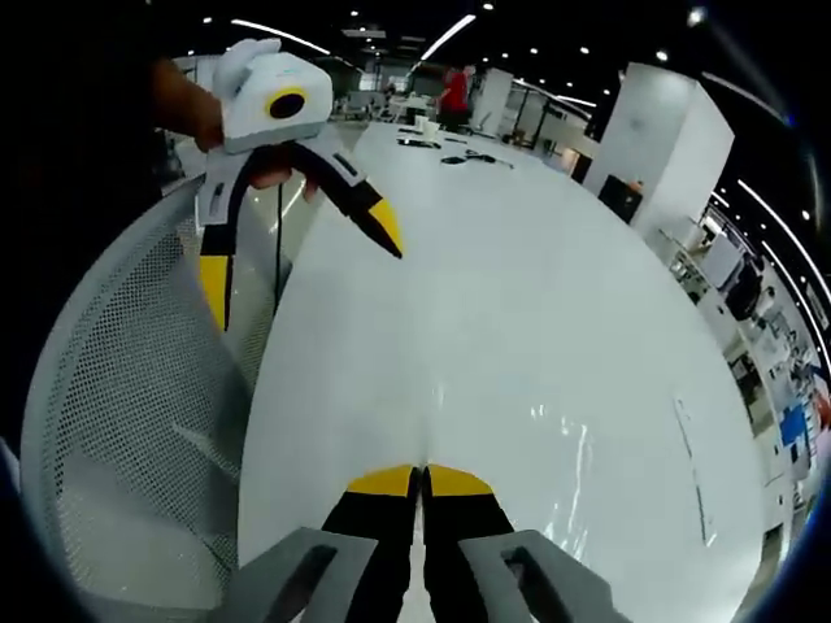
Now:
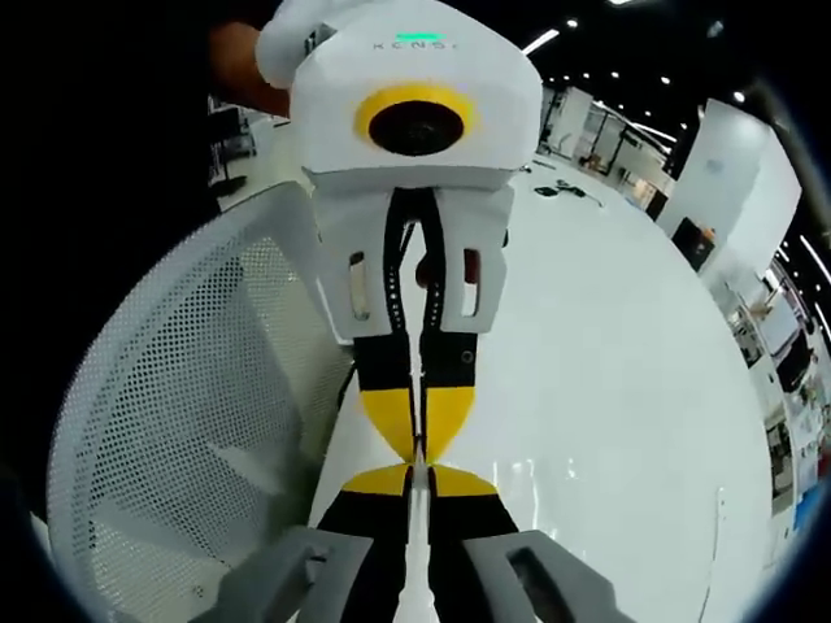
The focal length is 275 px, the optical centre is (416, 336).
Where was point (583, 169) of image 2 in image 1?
[507, 145]
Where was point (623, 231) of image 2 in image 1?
[536, 187]
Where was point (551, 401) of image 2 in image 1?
[454, 309]
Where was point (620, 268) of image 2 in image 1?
[527, 213]
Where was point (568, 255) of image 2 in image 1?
[471, 206]
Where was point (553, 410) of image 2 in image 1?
[458, 316]
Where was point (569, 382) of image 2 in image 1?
[472, 294]
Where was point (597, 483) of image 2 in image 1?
[519, 374]
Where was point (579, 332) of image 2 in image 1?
[481, 259]
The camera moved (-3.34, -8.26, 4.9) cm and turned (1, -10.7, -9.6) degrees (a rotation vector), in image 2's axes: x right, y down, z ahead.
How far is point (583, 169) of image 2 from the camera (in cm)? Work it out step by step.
Match in image 1: (507, 145)
Lens distortion: too large to triangulate
Estimated depth ≈ 414.3 cm
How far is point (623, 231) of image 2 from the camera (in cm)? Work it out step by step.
Match in image 1: (536, 187)
Lens distortion: too large to triangulate
Estimated depth ≈ 67.1 cm
